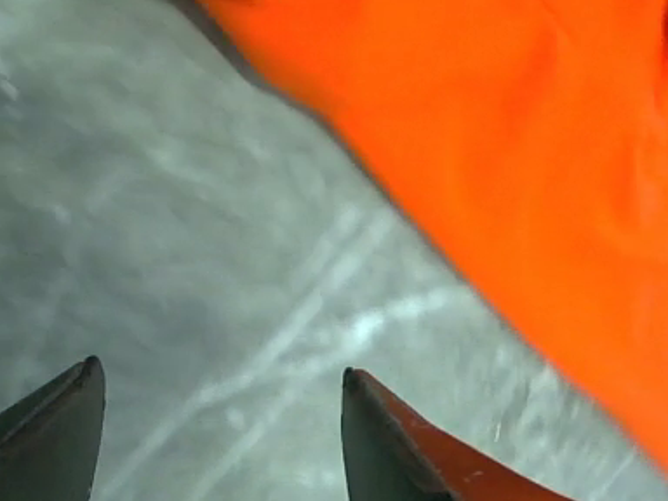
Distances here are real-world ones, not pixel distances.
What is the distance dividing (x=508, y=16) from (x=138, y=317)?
0.473 feet

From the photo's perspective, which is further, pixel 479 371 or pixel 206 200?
pixel 479 371

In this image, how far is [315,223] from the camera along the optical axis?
0.692 ft

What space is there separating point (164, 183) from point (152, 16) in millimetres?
40

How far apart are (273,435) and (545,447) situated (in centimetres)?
19.1

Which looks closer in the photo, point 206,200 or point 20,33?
point 20,33

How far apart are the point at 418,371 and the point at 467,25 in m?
0.128

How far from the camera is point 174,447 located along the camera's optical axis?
202 mm

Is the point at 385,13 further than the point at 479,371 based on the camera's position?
No

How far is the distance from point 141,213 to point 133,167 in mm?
12

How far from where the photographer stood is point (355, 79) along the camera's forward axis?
0.186 meters

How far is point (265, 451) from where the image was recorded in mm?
228

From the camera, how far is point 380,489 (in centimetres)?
10.6

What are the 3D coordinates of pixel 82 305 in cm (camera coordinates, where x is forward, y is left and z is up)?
(16.8, 6.4, -1.4)

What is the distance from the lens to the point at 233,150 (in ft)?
0.603

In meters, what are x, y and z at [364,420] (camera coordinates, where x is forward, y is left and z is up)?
(0.121, -0.005, -0.030)

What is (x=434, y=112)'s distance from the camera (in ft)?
0.690

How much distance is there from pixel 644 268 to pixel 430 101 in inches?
7.80

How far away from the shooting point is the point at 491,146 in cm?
23.5

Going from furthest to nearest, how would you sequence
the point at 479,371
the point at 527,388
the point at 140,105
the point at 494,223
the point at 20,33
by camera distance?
the point at 527,388 > the point at 479,371 > the point at 494,223 > the point at 140,105 > the point at 20,33

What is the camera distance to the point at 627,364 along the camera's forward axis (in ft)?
1.247

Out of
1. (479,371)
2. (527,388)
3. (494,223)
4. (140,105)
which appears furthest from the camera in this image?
(527,388)

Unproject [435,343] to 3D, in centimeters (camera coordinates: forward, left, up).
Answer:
(27.0, -3.9, -3.7)
